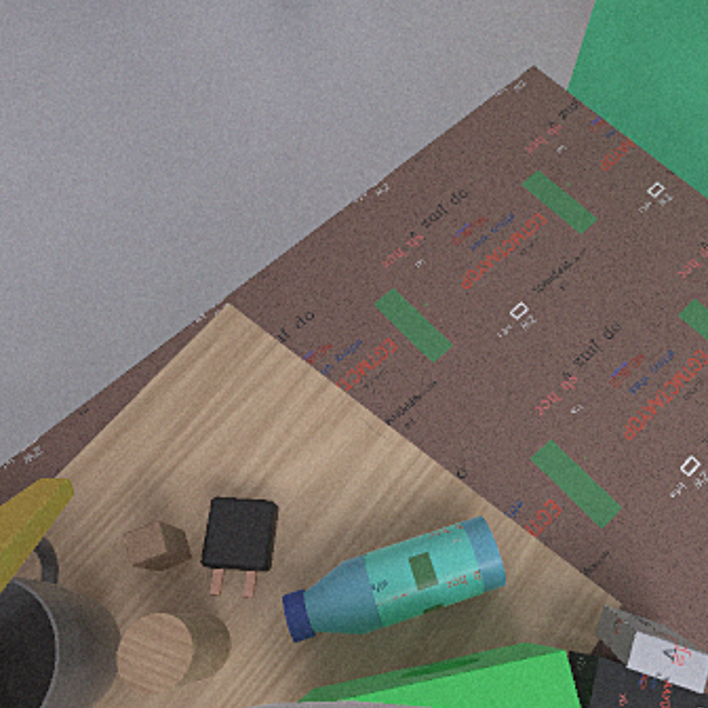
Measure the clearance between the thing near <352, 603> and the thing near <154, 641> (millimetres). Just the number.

44

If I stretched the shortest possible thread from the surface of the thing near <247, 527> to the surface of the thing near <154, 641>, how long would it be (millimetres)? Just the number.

12

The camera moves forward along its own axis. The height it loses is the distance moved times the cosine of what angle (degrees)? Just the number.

23

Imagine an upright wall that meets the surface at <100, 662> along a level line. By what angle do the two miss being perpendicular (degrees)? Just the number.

85

